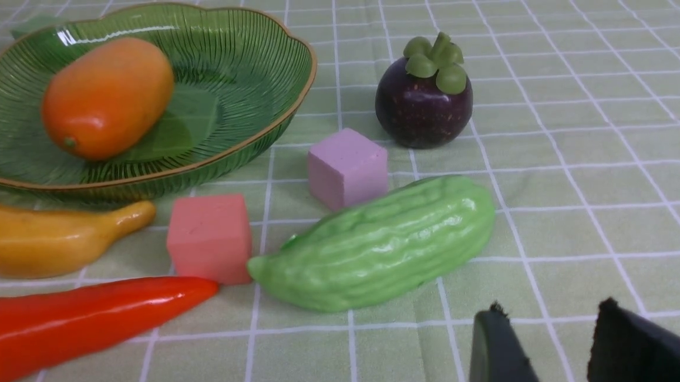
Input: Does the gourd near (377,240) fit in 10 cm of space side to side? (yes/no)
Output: yes
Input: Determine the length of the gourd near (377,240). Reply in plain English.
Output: At its longest, the gourd near (377,240) measures roughly 12.1 cm.
